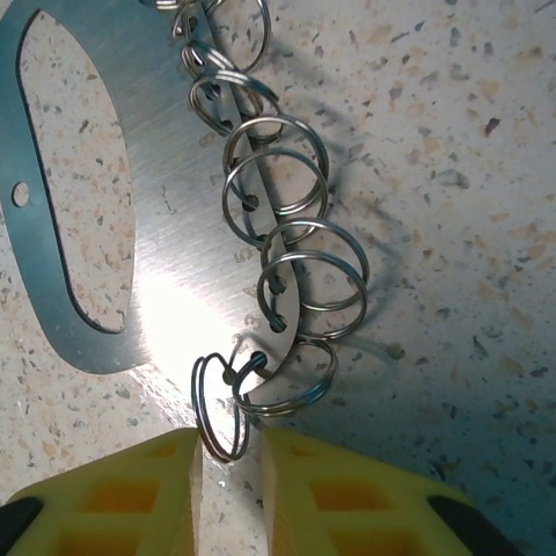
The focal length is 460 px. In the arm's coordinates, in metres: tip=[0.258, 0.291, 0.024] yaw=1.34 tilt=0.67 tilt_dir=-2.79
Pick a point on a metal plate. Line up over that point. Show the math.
Metal plate: at (192, 307)
Going straight down, the gripper lands at: (254, 435)
Error right in the image ≈ -0.015 m
Error up in the image ≈ 0.030 m
Image right, in the arm's axes = (cos(yaw), sin(yaw)) = (cos(1.34), sin(1.34)) = (0.229, 0.973)
Image up, in the arm's axes = (-sin(yaw), cos(yaw)) = (-0.973, 0.229)
Move = error right × image right + error up × image up = -0.015 × (0.229, 0.973) + 0.030 × (-0.973, 0.229) = (-0.033, -0.008) m
Goal = tip + move = (0.258, 0.291) + (-0.033, -0.008) = (0.225, 0.283) m
Distance to move = √((-0.033)² + (-0.008)²) = 0.034 m
Lined up before moving (within 0.02 m)? 0.034 ≥ 0.02, so no
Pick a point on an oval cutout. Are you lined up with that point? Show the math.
Oval cutout: at (72, 109)
Going straight down, the gripper lands at: (254, 435)
Error right in the image ≈ -0.054 m
Error up in the image ≈ 0.090 m
Image right, in the arm's axes = (cos(yaw), sin(yaw)) = (cos(1.34), sin(1.34)) = (0.229, 0.973)
Image up, in the arm's axes = (-sin(yaw), cos(yaw)) = (-0.973, 0.229)
Move = error right × image right + error up × image up = -0.054 × (0.229, 0.973) + 0.090 × (-0.973, 0.229) = (-0.100, -0.032) m
Goal = tip + move = (0.258, 0.291) + (-0.100, -0.032) = (0.158, 0.259) m
Distance to move = √((-0.100)² + (-0.032)²) = 0.105 m
Lined up (within 0.02 m)? 0.105 ≥ 0.02, so no
